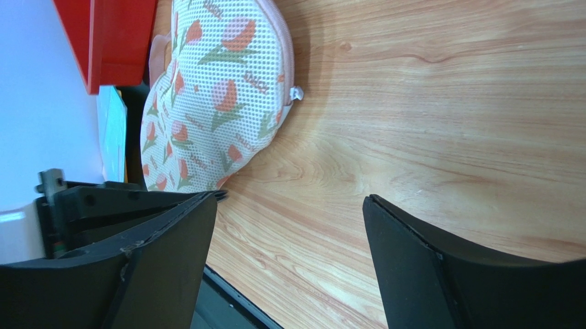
Work out how far the spot seen at <213, 103> is from the camera's viewpoint.
9 inches
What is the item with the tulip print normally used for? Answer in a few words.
Wiping or drying things
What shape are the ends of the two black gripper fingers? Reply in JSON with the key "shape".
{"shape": "rounded"}
What's the z-distance of the point at <95, 102> from the camera?
29 inches
How far away does the point at <333, 25> sit from the point where this was shot?
8 inches
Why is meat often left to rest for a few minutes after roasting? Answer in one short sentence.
Resting helps the meat keep its juices when it is cut.
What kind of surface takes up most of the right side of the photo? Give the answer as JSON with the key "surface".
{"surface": "light brown wood-grain tabletop"}
How far away from the viewer does the point at <518, 214> sit?
6 inches
